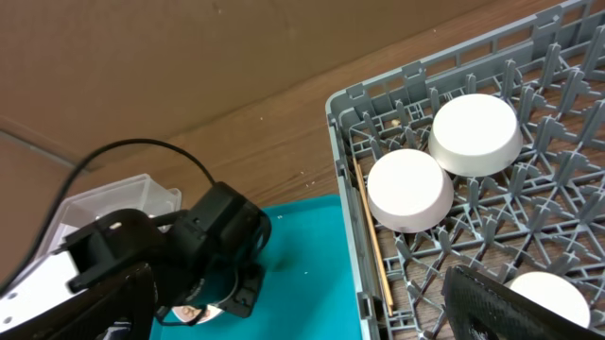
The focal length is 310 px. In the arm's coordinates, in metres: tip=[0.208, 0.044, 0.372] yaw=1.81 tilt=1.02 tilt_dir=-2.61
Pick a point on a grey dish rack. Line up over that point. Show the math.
Grey dish rack: pixel (517, 198)
Going straight down, the gripper lands at: (424, 330)
Error right in the picture ≈ 0.148 m
Error up in the picture ≈ 0.153 m
Picture right, in the arm's axes = (cos(yaw), sin(yaw)) = (cos(1.81), sin(1.81)) = (-0.237, 0.972)
Picture up, in the arm's axes = (-sin(yaw), cos(yaw)) = (-0.972, -0.237)
Move = error right × picture right + error up × picture up = 0.148 × (-0.237, 0.972) + 0.153 × (-0.972, -0.237) = (-0.184, 0.108) m
New position = tip + move = (0.208, 0.044) + (-0.184, 0.108) = (0.024, 0.152) m
Distance to move = √((-0.184)² + 0.108²) = 0.213 m
Lined up before moving (within 0.02 m)? 0.213 ≥ 0.02, so no
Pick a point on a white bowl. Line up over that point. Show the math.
White bowl: pixel (475, 140)
Going straight down, the gripper lands at: (424, 330)
Error right in the picture ≈ 0.110 m
Error up in the picture ≈ 0.211 m
Picture right, in the arm's axes = (cos(yaw), sin(yaw)) = (cos(1.81), sin(1.81)) = (-0.237, 0.972)
Picture up, in the arm's axes = (-sin(yaw), cos(yaw)) = (-0.972, -0.237)
Move = error right × picture right + error up × picture up = 0.110 × (-0.237, 0.972) + 0.211 × (-0.972, -0.237) = (-0.231, 0.057) m
New position = tip + move = (0.208, 0.044) + (-0.231, 0.057) = (-0.023, 0.101) m
Distance to move = √((-0.231)² + 0.057²) = 0.238 m
Lined up before moving (within 0.02 m)? 0.238 ≥ 0.02, so no
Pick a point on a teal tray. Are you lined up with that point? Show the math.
Teal tray: pixel (305, 310)
Going straight down, the gripper lands at: (424, 330)
Error right in the picture ≈ -0.169 m
Error up in the picture ≈ 0.031 m
Picture right, in the arm's axes = (cos(yaw), sin(yaw)) = (cos(1.81), sin(1.81)) = (-0.237, 0.972)
Picture up, in the arm's axes = (-sin(yaw), cos(yaw)) = (-0.972, -0.237)
Move = error right × picture right + error up × picture up = -0.169 × (-0.237, 0.972) + 0.031 × (-0.972, -0.237) = (0.010, -0.172) m
New position = tip + move = (0.208, 0.044) + (0.010, -0.172) = (0.218, -0.128) m
Distance to move = √(0.010² + (-0.172)²) = 0.172 m
Lined up (within 0.02 m)? 0.172 ≥ 0.02, so no
